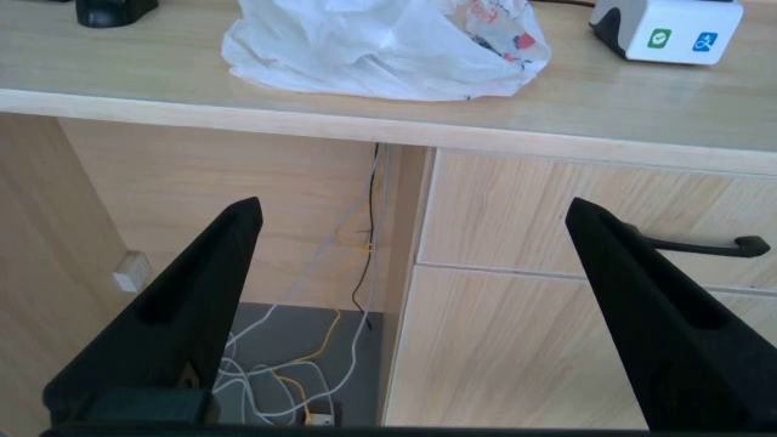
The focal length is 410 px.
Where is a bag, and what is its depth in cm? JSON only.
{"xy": [389, 49], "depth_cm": 24.6}
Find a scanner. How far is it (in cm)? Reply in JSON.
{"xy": [668, 28], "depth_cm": 39.6}
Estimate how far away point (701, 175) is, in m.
0.312
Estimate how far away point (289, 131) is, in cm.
30.1
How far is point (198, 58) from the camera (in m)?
0.362
